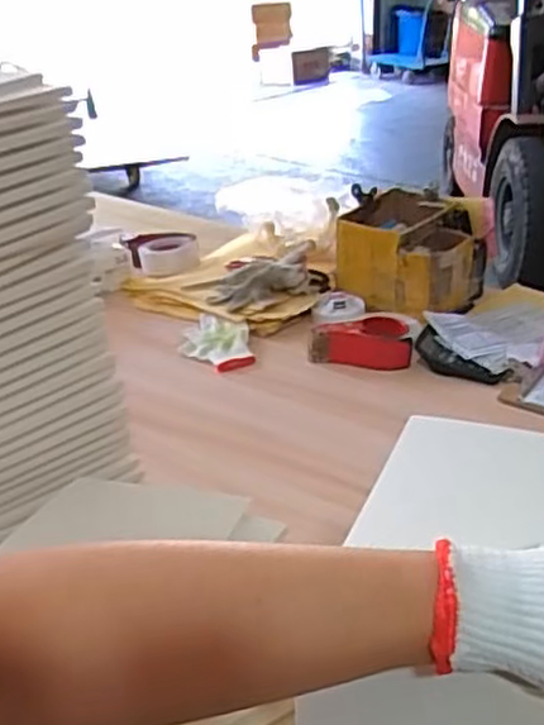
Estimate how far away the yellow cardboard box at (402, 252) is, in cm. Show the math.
Edge pixels: (335, 252), (487, 252)
Physical span ≈ 27.5 cm
Apparent span = 487 - 335 = 152 px
Focal length ≈ 820 px
Depth = focal length * physical span / apparent span = 820 * 27.5 / 152 = 148.4 cm
